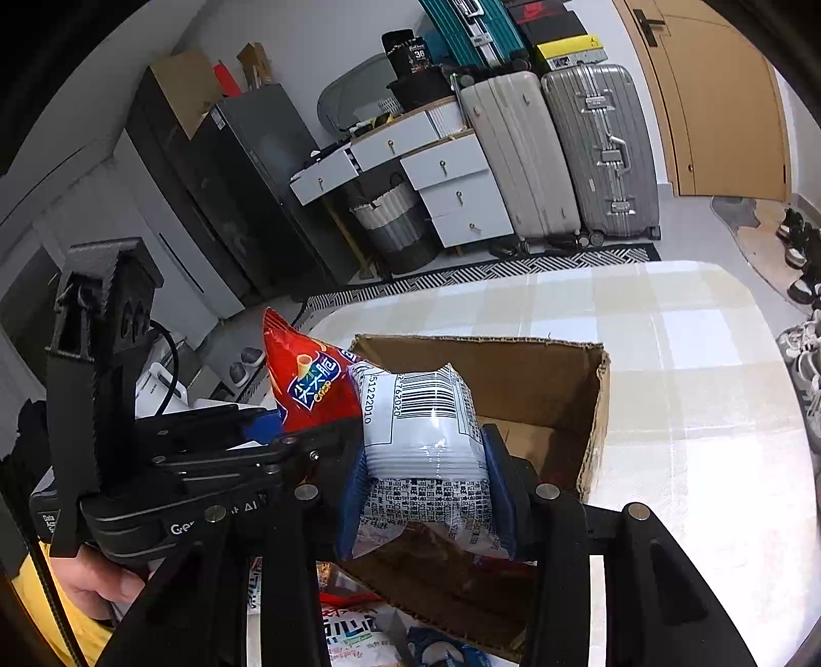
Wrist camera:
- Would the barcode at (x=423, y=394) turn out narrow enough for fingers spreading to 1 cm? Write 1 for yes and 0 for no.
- 0
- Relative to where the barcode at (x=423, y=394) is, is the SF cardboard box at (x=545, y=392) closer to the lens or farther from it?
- Farther.
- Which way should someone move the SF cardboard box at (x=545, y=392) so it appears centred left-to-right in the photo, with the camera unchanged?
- Left.
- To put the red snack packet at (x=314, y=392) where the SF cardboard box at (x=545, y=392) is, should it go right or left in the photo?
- Right.
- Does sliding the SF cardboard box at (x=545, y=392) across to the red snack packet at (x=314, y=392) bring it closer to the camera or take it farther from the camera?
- Closer.
